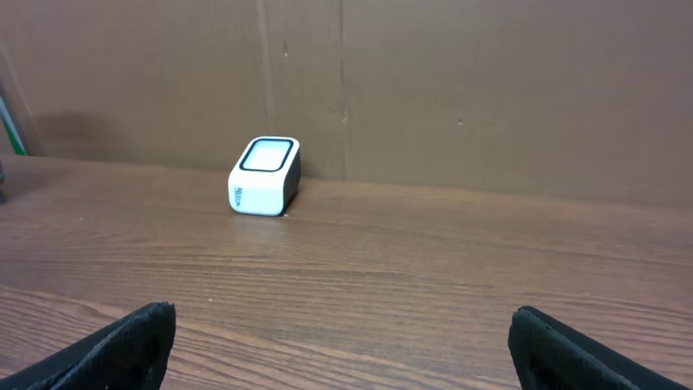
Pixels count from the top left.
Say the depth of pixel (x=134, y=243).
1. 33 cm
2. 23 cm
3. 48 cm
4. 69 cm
3.
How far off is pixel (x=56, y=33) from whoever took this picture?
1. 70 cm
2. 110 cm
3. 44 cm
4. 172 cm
1.
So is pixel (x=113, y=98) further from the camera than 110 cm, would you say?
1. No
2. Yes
1.
